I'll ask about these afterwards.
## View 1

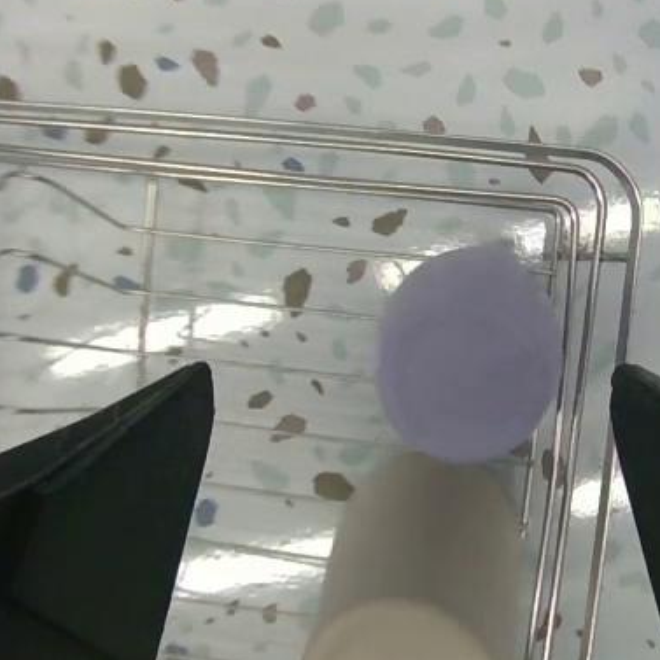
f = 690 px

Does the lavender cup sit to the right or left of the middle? right
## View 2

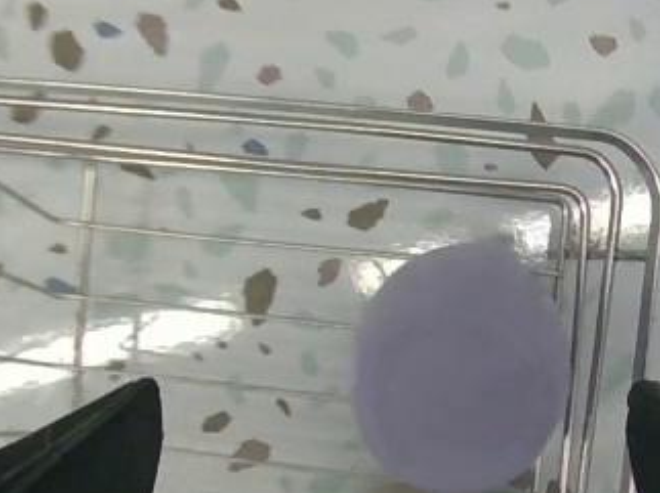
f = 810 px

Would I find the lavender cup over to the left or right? right
